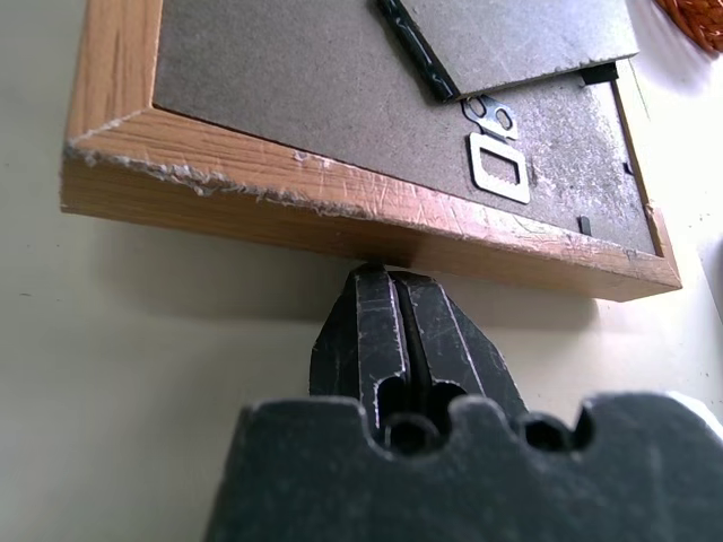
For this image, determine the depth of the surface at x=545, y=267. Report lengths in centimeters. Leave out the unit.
12.3
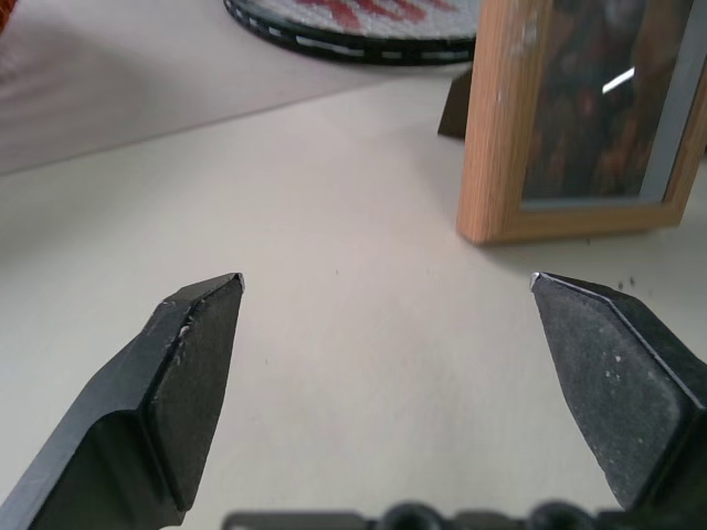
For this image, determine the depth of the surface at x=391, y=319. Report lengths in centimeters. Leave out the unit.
17.2
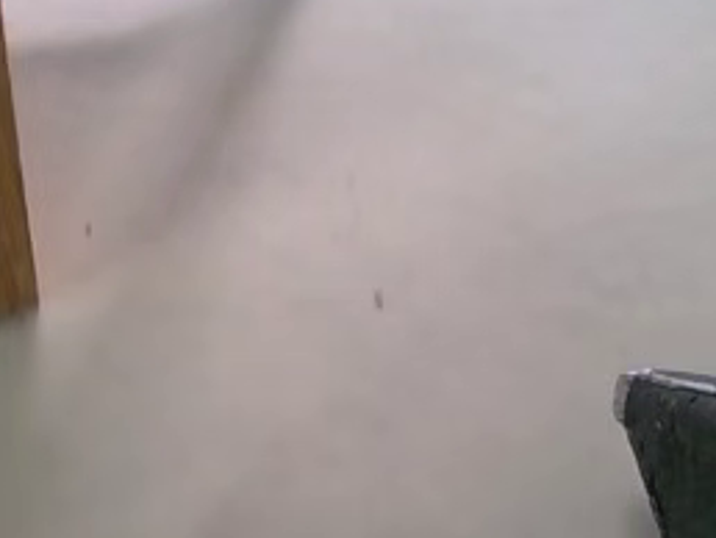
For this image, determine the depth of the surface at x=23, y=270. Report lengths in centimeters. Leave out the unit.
16.0
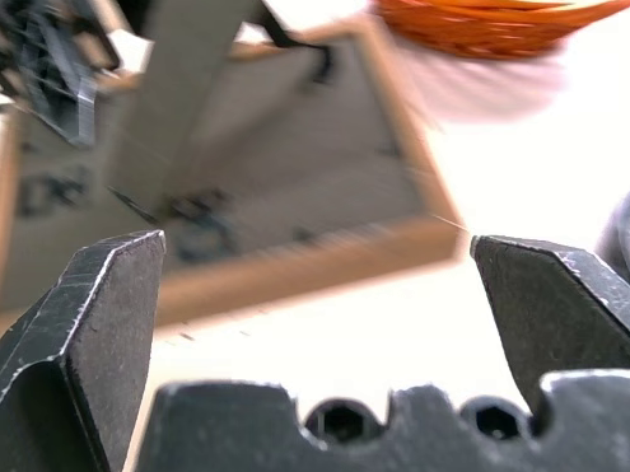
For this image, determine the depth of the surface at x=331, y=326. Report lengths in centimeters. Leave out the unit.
23.7
